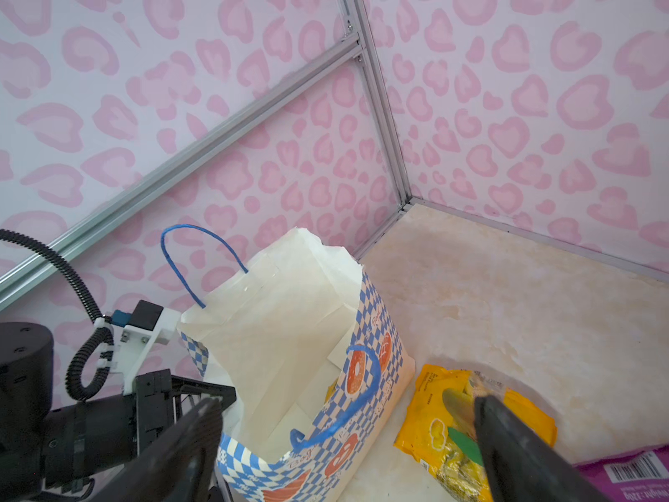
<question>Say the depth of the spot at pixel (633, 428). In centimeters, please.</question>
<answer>About 33.4 cm.</answer>
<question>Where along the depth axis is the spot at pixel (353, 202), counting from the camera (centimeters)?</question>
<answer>The camera is 76.3 cm from the spot at pixel (353, 202).</answer>
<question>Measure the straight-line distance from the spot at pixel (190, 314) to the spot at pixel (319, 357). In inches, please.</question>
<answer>About 10.4 in.</answer>
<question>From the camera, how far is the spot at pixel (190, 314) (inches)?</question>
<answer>Its depth is about 15.9 in.</answer>
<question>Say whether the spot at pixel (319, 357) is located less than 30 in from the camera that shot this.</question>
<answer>Yes</answer>
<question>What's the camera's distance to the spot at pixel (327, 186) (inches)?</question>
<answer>Approximately 27.6 in.</answer>
